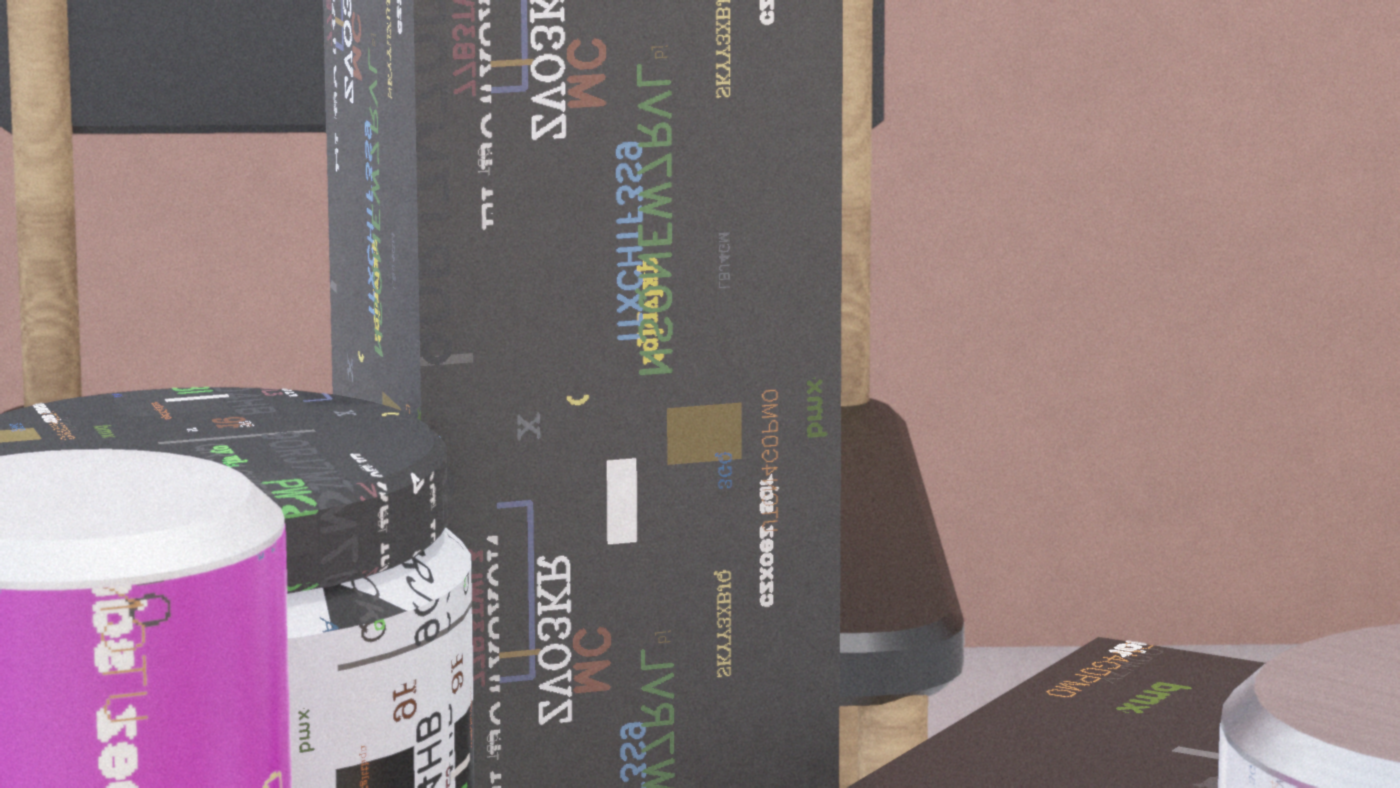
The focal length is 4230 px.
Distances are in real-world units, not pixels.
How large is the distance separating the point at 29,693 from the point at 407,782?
144mm

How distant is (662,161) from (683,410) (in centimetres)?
4.2

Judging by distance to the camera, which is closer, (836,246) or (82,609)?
(82,609)

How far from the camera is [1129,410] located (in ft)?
10.452

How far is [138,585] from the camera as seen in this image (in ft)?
1.677

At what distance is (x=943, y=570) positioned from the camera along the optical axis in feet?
5.773

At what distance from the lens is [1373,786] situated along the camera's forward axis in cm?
50.3

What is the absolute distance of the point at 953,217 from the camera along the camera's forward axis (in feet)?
10.328

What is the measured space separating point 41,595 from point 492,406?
192 mm

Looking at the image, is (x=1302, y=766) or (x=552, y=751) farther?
(x=552, y=751)

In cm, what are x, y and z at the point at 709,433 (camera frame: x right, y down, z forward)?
(0.2, 0.7, 70.7)

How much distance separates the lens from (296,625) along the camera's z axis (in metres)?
0.631

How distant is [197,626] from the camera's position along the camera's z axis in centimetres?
51.7

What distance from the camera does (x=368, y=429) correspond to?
2.203ft

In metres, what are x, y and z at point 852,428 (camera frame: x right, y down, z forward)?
(0.072, 0.016, 1.989)

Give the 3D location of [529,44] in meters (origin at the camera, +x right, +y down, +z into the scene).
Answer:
(-0.028, -0.056, 0.682)

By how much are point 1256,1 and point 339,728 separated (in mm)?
2545

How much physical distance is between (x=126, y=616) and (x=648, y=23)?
0.676 ft

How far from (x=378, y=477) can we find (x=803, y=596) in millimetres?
104

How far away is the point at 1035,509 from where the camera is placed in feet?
10.505

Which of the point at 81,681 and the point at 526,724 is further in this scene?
the point at 526,724
